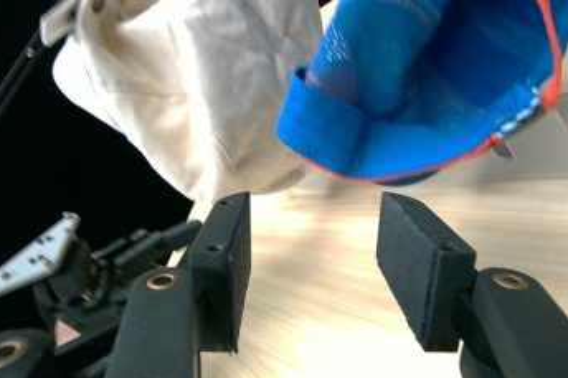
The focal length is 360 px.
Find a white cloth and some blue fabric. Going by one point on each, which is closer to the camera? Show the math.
White cloth: pixel (175, 66), depth: about 22.8 cm
Blue fabric: pixel (425, 75), depth: about 18.6 cm
Comparison: 18.6 < 22.8
Closer: blue fabric
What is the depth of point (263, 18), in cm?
23.3
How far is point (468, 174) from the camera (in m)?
0.250
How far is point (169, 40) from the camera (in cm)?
22.1
